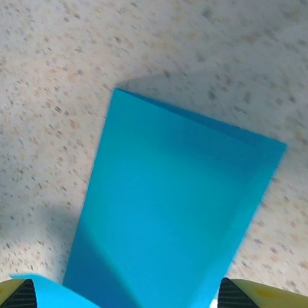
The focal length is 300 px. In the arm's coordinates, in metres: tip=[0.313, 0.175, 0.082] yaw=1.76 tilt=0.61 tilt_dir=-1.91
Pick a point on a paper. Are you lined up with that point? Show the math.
Paper: pixel (175, 218)
Going straight down, the gripper lands at: (196, 231)
Error right in the image ≈ -0.011 m
Error up in the image ≈ 0.006 m
Image right, in the arm's axes = (cos(yaw), sin(yaw)) = (cos(1.76), sin(1.76)) = (-0.188, 0.982)
Image up, in the arm's axes = (-sin(yaw), cos(yaw)) = (-0.982, -0.188)
Move = error right × image right + error up × image up = -0.011 × (-0.188, 0.982) + 0.006 × (-0.982, -0.188) = (-0.004, -0.012) m
Target = tip + move = (0.313, 0.175) + (-0.004, -0.012) = (0.309, 0.163) m
Length of the move = √((-0.004)² + (-0.012)²) = 0.013 m
Lined up (within 0.02 m)? 0.013 < 0.02, so yes
